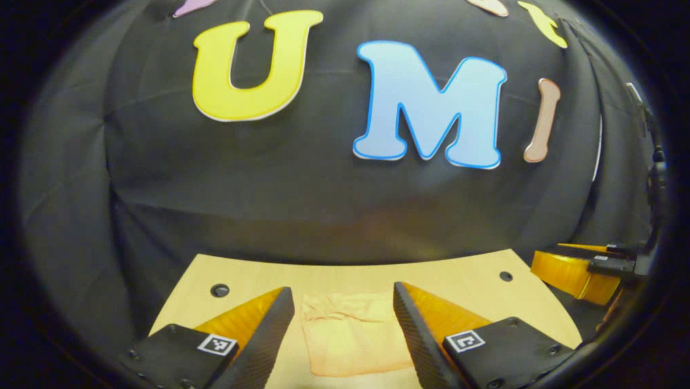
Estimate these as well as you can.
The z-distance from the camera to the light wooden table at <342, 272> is 61.7 cm.
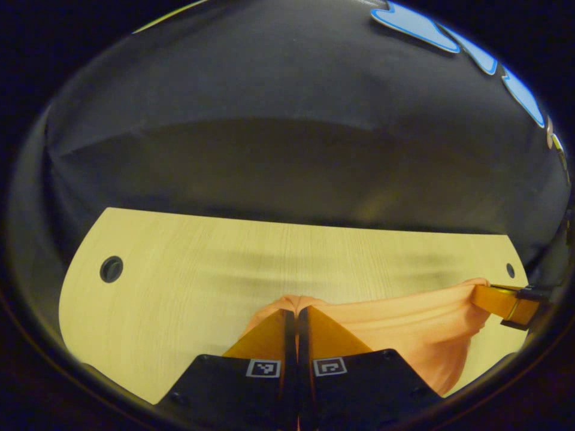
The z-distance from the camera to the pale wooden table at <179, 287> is 22.5 cm.
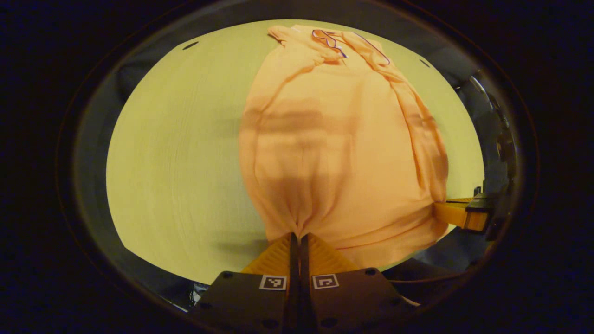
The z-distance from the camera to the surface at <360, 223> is 13.4 cm.
